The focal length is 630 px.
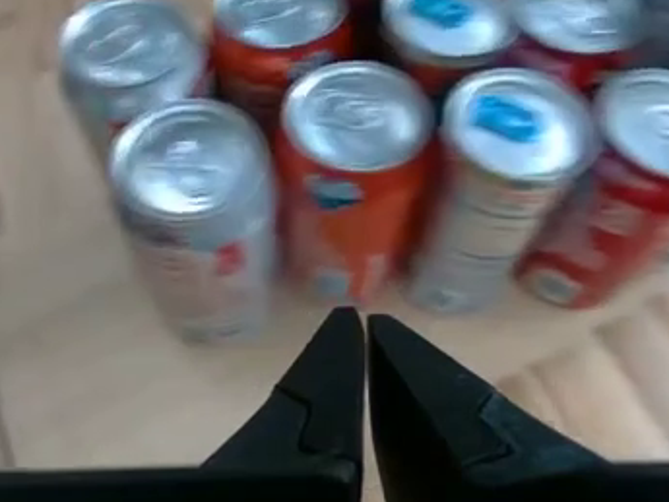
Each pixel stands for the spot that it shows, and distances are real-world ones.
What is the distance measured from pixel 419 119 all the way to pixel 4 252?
0.24 meters

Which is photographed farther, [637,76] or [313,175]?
[637,76]

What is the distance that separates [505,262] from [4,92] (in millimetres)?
382

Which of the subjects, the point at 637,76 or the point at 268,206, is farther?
the point at 637,76

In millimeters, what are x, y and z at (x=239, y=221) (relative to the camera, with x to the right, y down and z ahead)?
(-34, -11, 225)

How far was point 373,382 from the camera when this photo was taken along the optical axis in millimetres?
90

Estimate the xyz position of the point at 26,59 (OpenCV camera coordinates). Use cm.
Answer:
(-23.6, -14.7, 46.6)

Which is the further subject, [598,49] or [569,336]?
[569,336]

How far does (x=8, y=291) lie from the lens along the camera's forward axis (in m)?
0.33

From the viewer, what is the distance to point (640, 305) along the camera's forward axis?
39.8 cm

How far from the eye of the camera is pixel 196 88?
0.26m

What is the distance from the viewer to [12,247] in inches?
13.51

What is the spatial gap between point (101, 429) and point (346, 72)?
0.20 meters

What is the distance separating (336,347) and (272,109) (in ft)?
0.67

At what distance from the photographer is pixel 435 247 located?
28.2 centimetres

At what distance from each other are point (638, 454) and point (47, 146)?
42.0cm

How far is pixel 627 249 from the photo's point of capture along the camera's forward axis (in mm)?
274

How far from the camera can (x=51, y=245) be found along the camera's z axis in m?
0.34

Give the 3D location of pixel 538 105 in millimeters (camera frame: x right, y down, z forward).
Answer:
(76, -55, 236)

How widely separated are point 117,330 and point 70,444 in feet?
0.19

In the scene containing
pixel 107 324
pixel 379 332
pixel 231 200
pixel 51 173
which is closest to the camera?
pixel 379 332

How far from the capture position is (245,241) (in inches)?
9.27

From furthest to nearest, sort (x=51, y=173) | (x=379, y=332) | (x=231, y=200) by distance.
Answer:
(x=51, y=173)
(x=231, y=200)
(x=379, y=332)
